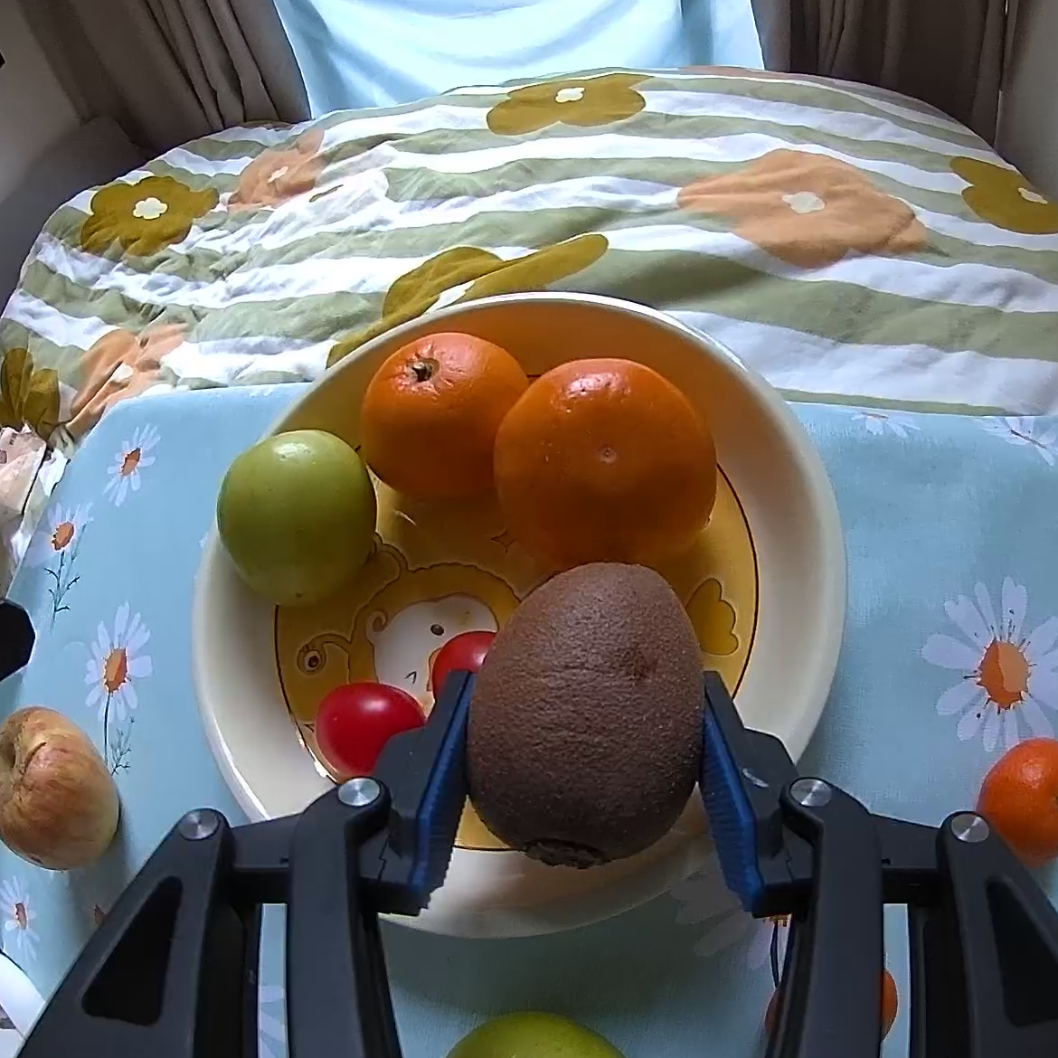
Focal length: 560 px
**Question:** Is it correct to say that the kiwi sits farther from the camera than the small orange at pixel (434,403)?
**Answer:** No

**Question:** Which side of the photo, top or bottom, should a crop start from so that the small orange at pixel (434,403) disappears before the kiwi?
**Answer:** Top

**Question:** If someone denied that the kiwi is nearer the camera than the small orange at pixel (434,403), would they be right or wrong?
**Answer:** Wrong

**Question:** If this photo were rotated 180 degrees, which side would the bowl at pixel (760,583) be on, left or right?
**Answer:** Left

